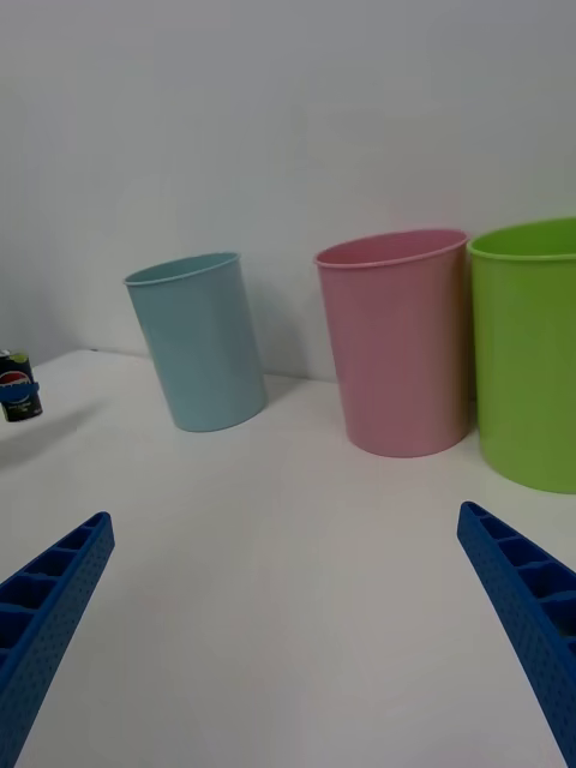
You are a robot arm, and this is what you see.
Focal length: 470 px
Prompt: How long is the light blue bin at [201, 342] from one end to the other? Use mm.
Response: 261 millimetres, roughly.

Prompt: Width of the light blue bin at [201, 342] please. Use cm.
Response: Maybe 14.0 centimetres.

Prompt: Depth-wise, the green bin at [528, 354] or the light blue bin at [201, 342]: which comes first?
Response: It looks like the green bin is nearer.

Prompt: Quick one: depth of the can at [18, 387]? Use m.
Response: Looks like 0.696 metres.

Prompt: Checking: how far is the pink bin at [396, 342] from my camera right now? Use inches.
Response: I'd estimate 17.6 inches.

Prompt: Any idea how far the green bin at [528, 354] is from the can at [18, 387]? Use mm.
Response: I get 672 millimetres.

